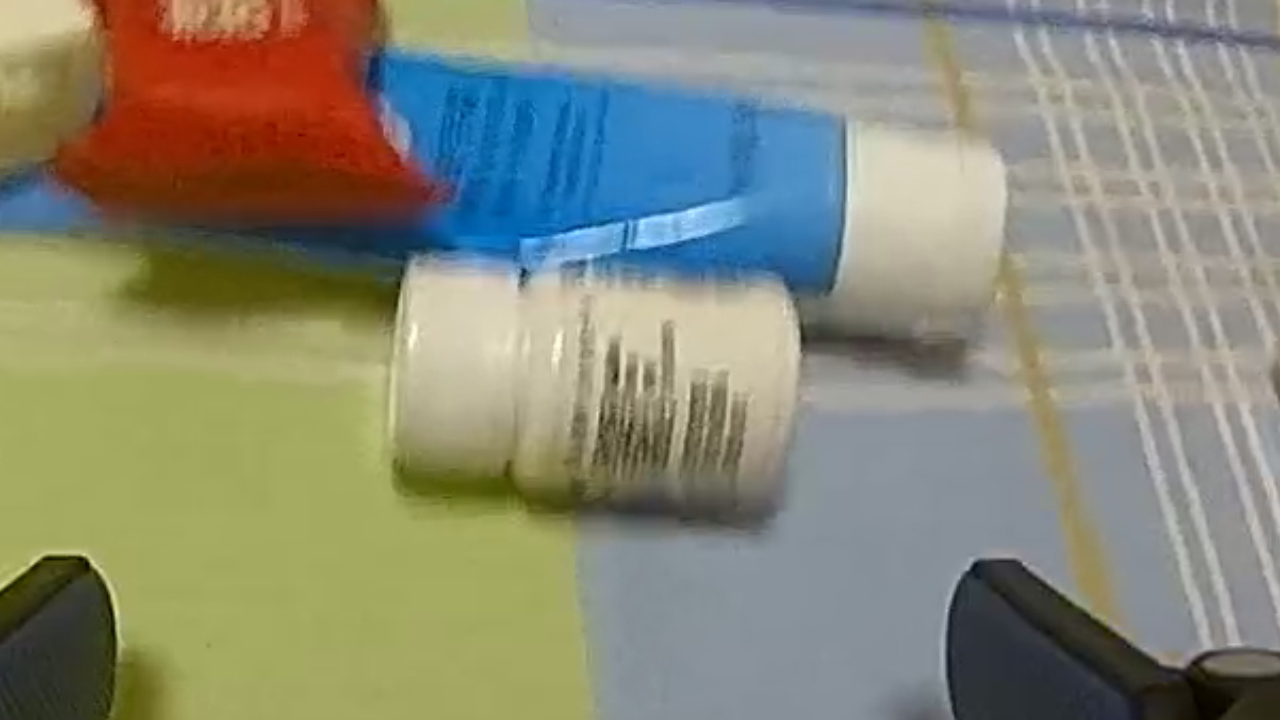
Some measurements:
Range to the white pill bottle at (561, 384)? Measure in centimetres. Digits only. 18.2
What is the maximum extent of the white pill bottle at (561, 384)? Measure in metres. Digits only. 0.048
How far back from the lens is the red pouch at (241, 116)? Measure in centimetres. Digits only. 18.8
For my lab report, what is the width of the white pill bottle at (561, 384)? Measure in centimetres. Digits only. 2.8
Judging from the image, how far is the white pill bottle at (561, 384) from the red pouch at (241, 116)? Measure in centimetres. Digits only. 5.0
